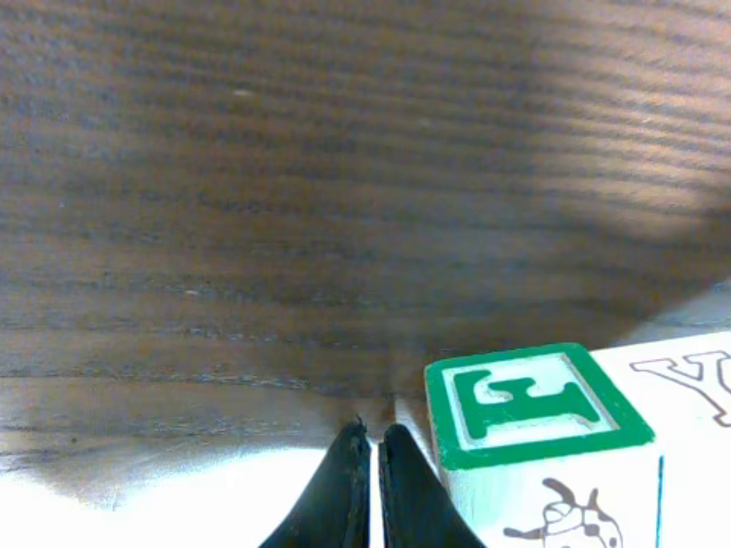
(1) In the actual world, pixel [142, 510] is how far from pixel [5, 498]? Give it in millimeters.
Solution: 23
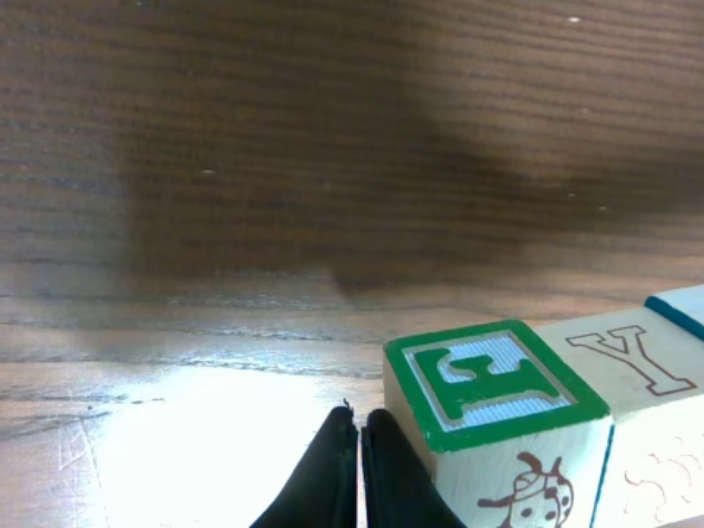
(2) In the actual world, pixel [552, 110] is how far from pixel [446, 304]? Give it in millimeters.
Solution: 66
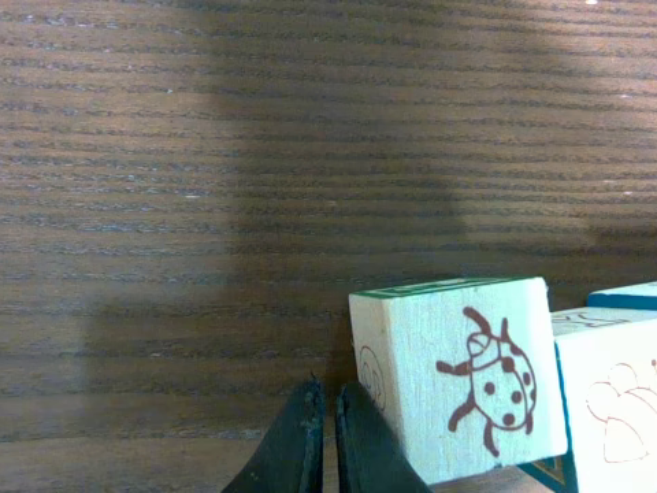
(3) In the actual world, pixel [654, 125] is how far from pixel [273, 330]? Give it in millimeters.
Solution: 114
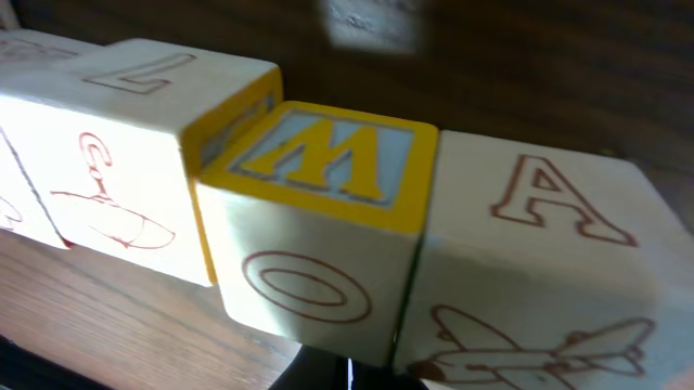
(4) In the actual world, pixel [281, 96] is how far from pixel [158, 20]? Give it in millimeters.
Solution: 28
